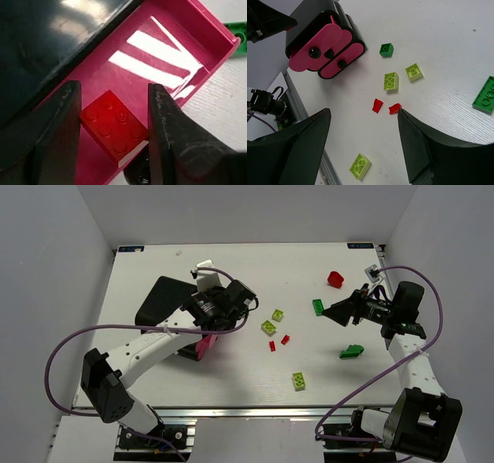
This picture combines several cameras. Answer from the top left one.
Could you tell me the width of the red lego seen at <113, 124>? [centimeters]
The width of the red lego seen at <113, 124> is 2.2 cm.
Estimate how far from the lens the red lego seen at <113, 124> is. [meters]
Relative to the camera, the red lego seen at <113, 124> sits at a depth of 0.135 m.
